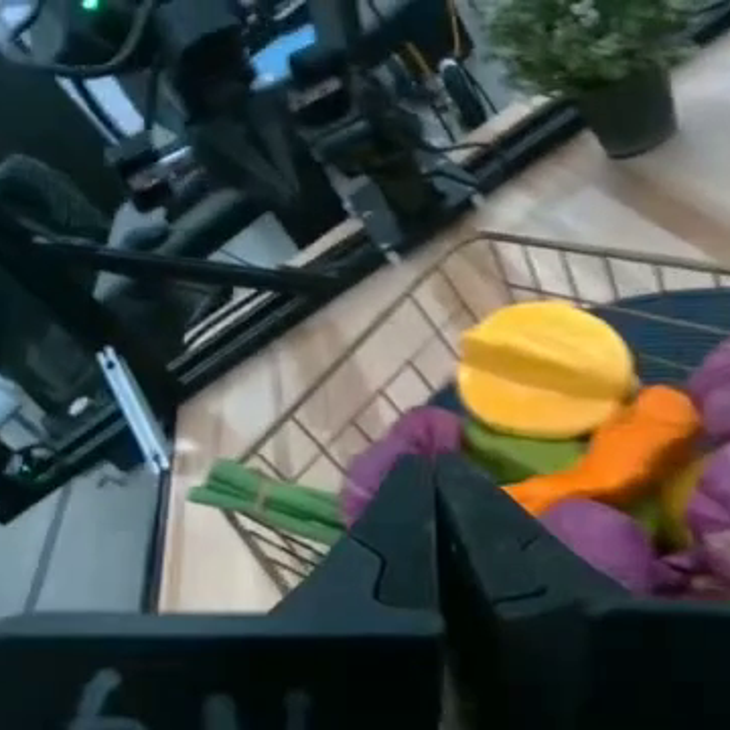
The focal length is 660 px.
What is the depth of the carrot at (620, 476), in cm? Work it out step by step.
True size ≈ 3.5 cm
Endpoints: (593, 438), (636, 499)
Size in pixels = sqrt((636 - 593)^2 + (499 - 438)^2) = 75 px
Distance from the camera = focal length * true size / size in pixels = 660 * 3.5 / 75 = 30.8 cm
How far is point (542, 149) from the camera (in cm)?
70.9
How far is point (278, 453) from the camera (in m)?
0.58
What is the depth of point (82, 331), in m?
0.79
